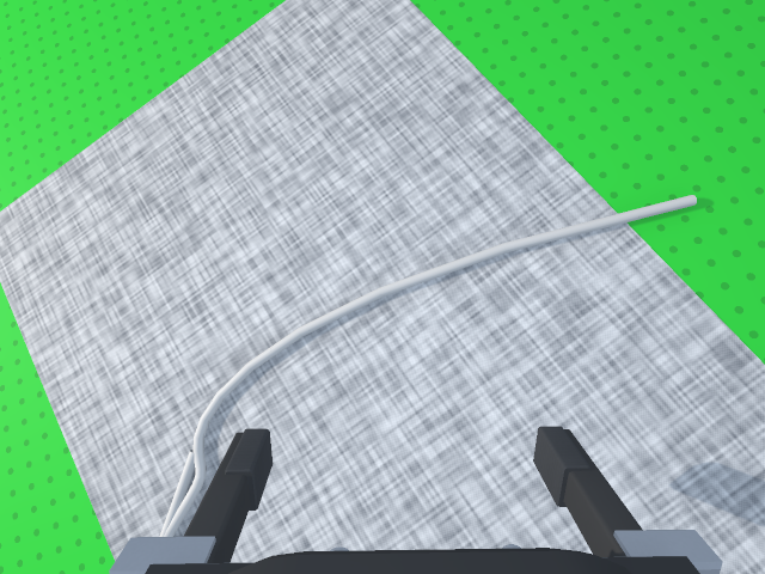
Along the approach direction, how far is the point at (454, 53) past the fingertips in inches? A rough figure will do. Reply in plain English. About 7 inches.
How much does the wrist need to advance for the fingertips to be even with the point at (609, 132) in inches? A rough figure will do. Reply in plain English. About 5 inches along the axis.
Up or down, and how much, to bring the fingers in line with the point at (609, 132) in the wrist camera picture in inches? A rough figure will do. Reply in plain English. 4 inches up in the tool frame.
